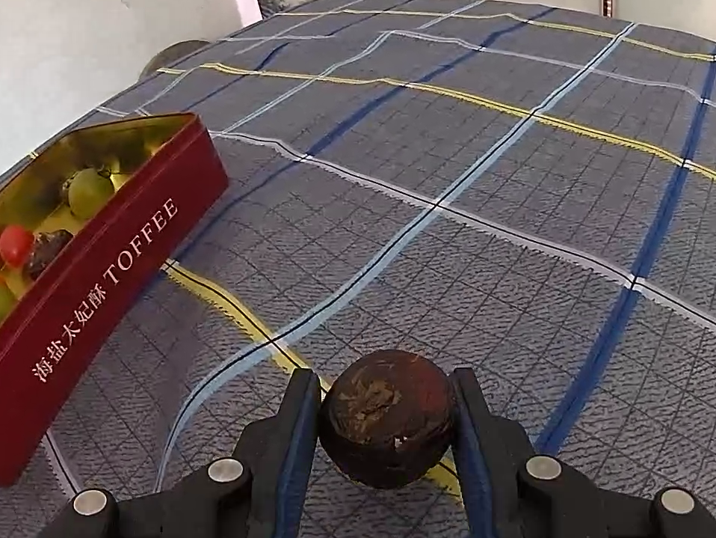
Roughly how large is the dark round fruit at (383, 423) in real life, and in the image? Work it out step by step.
True span: about 3.3 cm
Edge pixels: (339, 468), (439, 368)
Span in pixels = sqrt((439 - 339)^2 + (468 - 368)^2) = 141 px
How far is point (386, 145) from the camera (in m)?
0.280
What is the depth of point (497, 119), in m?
0.282
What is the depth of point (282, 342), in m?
0.181
